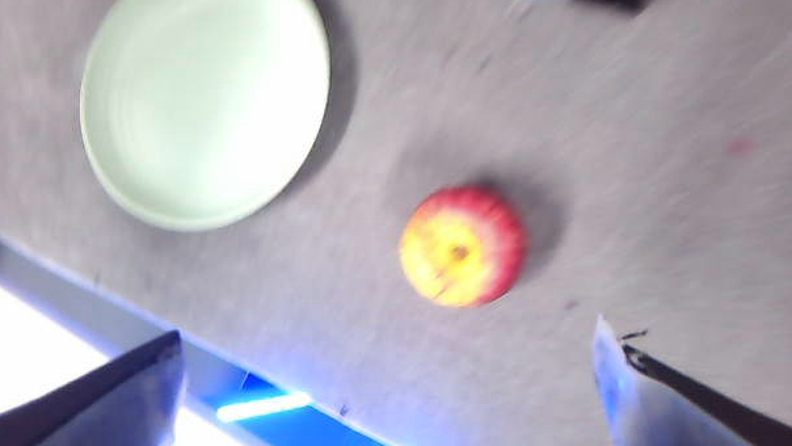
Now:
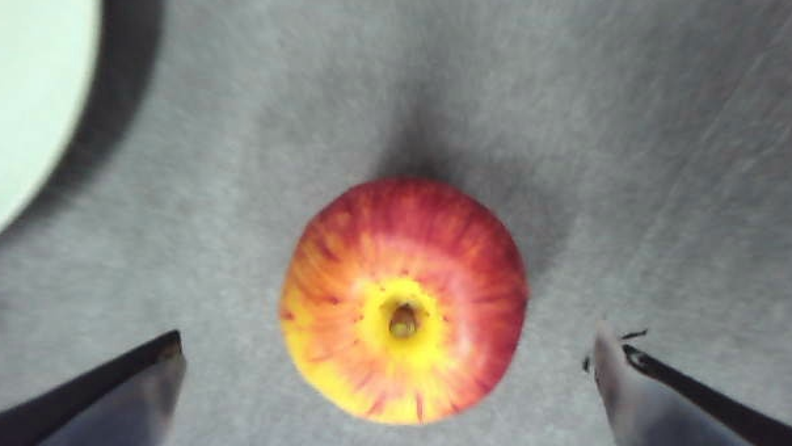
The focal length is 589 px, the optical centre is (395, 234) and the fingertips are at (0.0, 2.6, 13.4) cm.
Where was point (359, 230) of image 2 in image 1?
[441, 205]
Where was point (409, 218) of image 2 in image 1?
[466, 200]
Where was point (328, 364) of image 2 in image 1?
[419, 268]
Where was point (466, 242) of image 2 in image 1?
[492, 214]
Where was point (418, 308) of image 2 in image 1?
[467, 245]
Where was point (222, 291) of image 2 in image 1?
[371, 245]
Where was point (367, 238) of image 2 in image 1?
[444, 208]
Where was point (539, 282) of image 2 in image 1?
[547, 255]
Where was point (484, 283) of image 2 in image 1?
[500, 235]
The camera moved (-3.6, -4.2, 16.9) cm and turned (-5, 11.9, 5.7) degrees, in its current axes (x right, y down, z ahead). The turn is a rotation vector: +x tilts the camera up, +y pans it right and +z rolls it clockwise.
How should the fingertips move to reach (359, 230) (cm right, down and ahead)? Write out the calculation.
Same point in image 1: (441, 205)
Lens distortion: small
Corrected for the turn = (441, 205) rotated by (5, -11.9, -5.7) degrees = (312, 154)
Disparity in y = 154 − 230 = -76 px
Pixels from centre = 154 − 234 = -80 px
Depth = (focal length × move down − pixels from centre × move ahead) ÷ disparity = (589 × (-4.2) − (-80) × 16.9) ÷ (-76) = (-2473.8 − (-1352)) ÷ (-76) = -1121.8 ÷ (-76) = 14.8 cm
Right of the camera = (x − centre x) × depth ÷ focal length = (359 − 395) × 14.8 ÷ 589 = -0.9 cm
Down from the camera = (y − centre y) × depth ÷ focal length = (230 − 234) × 14.8 ÷ 589 = -0.1 cm
From the fingertips = (right, down, depth) − fingertips = (-0.9, -0.1, 14.8) − (0.0, 2.6, 13.4) = (-0.9, -2.7, 1.4) cm
Between the fingers? no
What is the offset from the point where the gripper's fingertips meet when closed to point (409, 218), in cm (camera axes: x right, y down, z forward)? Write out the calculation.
Same point in image 1: (466, 200)
Lens distortion: small
Corrected for the turn = (466, 200) rotated by (5, -11.9, -5.7) degrees = (337, 147)
Disparity in x = 337 − 409 = -72 px
Pixels from centre = 337 − 395 = -58 px
Depth = (focal length × move right − pixels from centre × move ahead) ÷ disparity = (589 × (-3.6) − (-58) × 16.9) ÷ (-72) = (-2120.4 − (-980.2)) ÷ (-72) = -1140.2 ÷ (-72) = 15.8 cm
Right of the camera = (x − centre x) × depth ÷ focal length = (409 − 395) × 15.8 ÷ 589 = 0.4 cm
Down from the camera = (y − centre y) × depth ÷ focal length = (218 − 234) × 15.8 ÷ 589 = -0.4 cm
From the fingertips = (right, down, depth) − fingertips = (0.4, -0.4, 15.8) − (0.0, 2.6, 13.4) = (0.4, -3.0, 2.4) cm
Between the fingers? no
